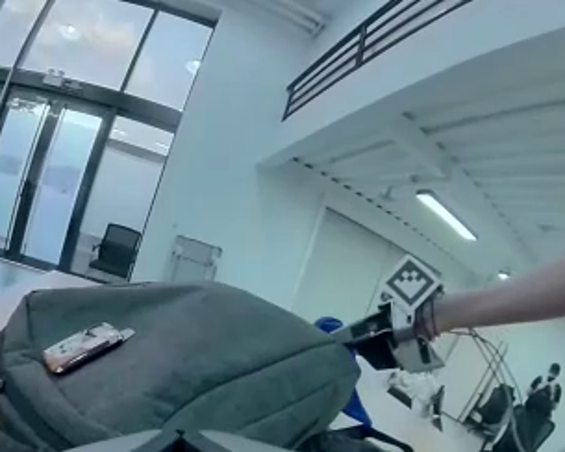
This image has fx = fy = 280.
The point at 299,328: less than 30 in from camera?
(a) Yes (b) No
a
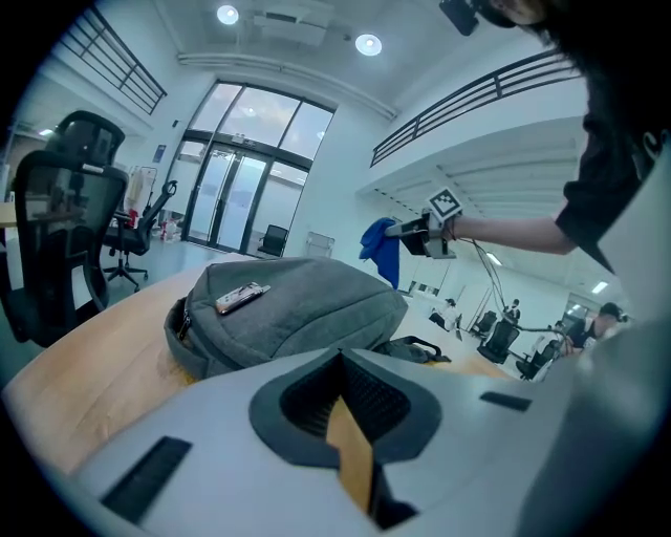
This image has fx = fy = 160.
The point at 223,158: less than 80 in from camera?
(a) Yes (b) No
b
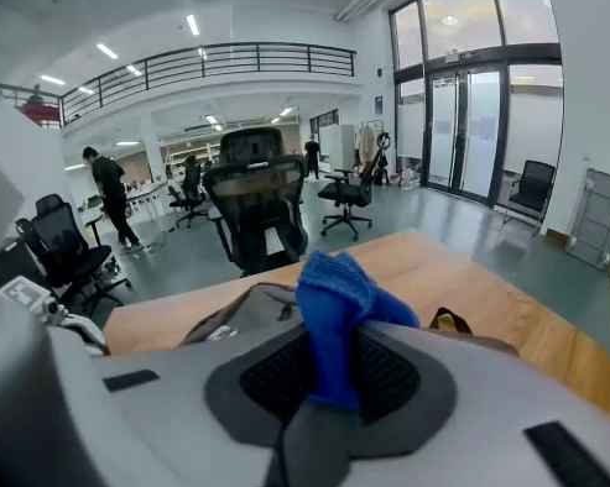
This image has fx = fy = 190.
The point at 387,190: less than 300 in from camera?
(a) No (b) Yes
b
